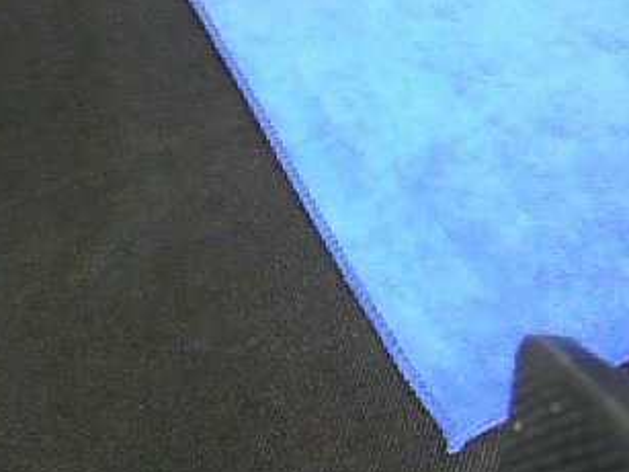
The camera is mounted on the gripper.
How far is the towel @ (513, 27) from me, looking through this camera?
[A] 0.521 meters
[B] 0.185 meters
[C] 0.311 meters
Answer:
[A] 0.521 meters
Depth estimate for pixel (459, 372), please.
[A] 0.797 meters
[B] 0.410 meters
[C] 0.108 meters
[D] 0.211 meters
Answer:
[B] 0.410 meters
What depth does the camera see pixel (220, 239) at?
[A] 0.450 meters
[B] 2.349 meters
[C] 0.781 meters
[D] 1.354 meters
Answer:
[A] 0.450 meters
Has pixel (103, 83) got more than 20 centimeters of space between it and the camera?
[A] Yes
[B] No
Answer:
[A] Yes
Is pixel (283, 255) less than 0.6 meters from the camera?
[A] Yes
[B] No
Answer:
[A] Yes
